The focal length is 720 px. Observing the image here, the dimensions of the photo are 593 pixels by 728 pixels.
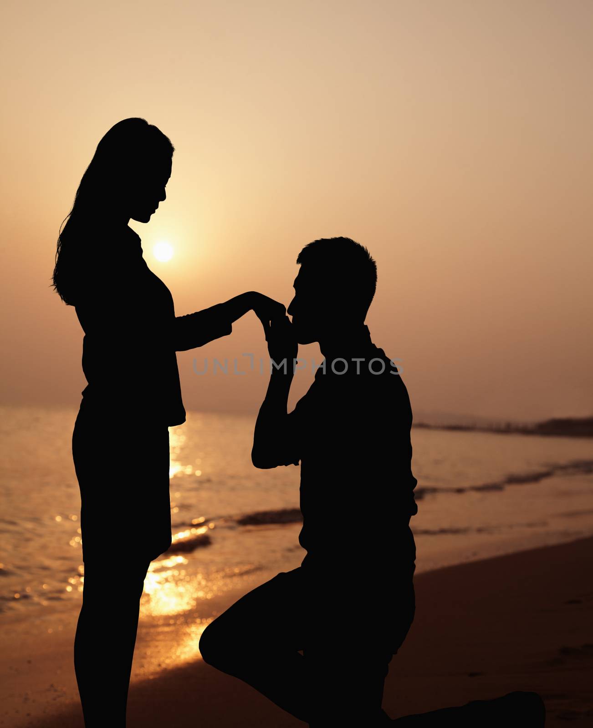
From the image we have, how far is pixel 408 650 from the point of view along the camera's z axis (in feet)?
17.6

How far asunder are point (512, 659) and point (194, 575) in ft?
15.0

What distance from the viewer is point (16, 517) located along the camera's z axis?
12938 mm

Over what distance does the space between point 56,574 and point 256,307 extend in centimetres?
667

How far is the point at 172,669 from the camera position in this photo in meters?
5.12

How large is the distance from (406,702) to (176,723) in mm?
1377

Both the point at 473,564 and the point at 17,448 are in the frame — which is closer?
the point at 473,564

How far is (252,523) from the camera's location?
12945 mm

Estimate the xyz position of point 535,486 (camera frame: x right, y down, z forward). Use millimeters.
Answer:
(6487, 3321, 19469)

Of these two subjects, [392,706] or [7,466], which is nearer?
[392,706]

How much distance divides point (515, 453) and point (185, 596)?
1186 inches

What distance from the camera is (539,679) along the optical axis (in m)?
4.49

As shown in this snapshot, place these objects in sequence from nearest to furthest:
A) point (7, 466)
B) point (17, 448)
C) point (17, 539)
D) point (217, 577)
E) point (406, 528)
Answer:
point (406, 528) → point (217, 577) → point (17, 539) → point (7, 466) → point (17, 448)

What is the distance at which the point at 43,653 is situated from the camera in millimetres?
5688

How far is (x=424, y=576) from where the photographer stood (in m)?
8.14

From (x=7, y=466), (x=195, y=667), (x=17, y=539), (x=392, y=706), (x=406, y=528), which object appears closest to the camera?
(x=406, y=528)

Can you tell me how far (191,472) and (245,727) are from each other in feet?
62.0

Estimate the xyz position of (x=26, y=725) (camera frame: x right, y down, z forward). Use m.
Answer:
(-1.62, 2.16, 4.29)

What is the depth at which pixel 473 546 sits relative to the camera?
10.2 metres

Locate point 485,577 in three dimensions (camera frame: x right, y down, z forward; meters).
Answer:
(2.10, 2.37, 7.96)

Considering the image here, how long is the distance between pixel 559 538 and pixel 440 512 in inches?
146

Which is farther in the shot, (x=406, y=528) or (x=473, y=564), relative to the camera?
(x=473, y=564)

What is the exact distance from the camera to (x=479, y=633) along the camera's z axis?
577 centimetres
